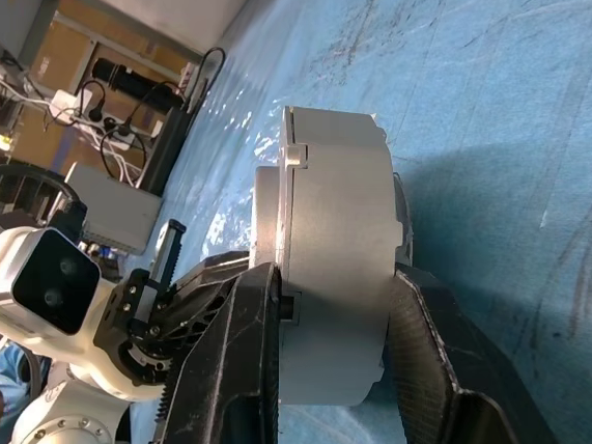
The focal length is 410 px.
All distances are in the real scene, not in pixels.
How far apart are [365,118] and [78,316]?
16.4cm

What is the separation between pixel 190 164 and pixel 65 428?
474 millimetres

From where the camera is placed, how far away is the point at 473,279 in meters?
0.119

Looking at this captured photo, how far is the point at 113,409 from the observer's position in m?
0.259

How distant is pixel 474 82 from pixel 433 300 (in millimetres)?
106

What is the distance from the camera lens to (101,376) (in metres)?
0.202

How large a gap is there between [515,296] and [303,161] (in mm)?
64

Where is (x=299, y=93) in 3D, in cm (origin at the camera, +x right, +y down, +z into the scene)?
(0.3, -9.9, 32.2)

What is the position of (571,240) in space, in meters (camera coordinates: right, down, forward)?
(0.066, 0.004, 0.099)

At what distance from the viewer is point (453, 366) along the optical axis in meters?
0.063

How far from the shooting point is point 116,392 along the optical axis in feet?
0.671

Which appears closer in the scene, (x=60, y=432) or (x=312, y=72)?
(x=60, y=432)

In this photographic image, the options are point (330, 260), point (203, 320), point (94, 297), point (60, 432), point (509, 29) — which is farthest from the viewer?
point (60, 432)

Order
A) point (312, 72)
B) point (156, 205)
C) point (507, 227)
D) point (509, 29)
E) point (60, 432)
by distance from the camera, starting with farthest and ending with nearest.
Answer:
point (156, 205) → point (312, 72) → point (60, 432) → point (509, 29) → point (507, 227)

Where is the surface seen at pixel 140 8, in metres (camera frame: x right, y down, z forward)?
(-0.357, -0.489, 0.938)

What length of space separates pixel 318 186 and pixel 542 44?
91 mm

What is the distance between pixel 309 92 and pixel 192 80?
2.441 feet

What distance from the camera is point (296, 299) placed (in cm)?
9.2

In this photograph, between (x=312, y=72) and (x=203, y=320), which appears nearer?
(x=203, y=320)

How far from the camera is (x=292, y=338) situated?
0.095 metres

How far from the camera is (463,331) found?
0.229 feet

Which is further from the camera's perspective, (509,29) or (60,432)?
(60,432)

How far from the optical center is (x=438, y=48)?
0.589 feet
